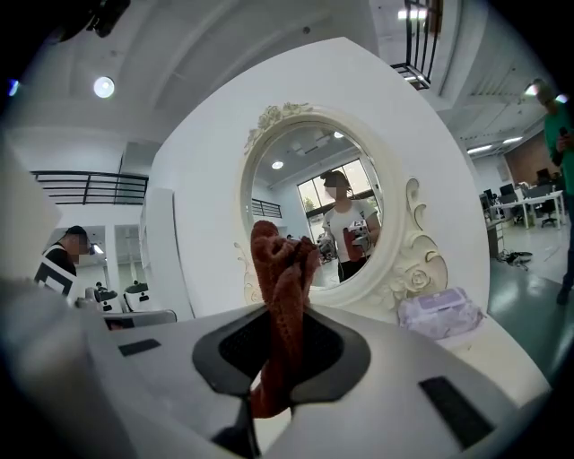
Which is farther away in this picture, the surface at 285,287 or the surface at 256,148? the surface at 256,148
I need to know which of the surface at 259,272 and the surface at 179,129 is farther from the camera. the surface at 179,129
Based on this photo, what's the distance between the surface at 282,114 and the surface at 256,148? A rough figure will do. 159 millimeters
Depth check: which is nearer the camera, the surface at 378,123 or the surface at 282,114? the surface at 378,123
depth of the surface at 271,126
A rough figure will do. 415 millimeters
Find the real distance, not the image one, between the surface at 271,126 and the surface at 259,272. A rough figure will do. 515 millimeters
